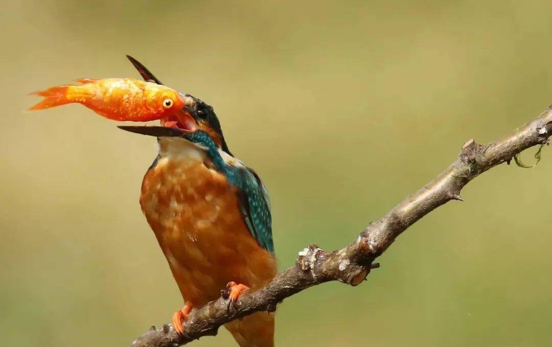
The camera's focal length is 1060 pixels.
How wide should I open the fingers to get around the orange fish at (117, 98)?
0.018 meters
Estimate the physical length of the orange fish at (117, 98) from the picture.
0.067 meters
